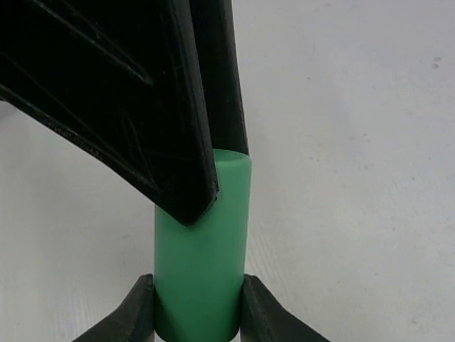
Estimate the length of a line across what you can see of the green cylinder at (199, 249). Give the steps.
Real size ≈ 2.8 cm
Edges: (155, 246), (244, 252)
Apparent size = √((244 - 155)² + (252 - 246)²) = 89 px
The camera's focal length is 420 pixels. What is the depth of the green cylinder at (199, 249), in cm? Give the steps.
Distance = focal length × real size / apparent size = 420 × 2.8 / 89 = 13.2 cm
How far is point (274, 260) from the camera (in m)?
0.334
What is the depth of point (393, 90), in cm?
42.3
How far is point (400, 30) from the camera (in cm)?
47.0
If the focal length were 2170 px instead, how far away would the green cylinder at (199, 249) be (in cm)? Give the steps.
Distance = focal length × real size / apparent size = 2170 × 2.8 / 89 = 68.3 cm
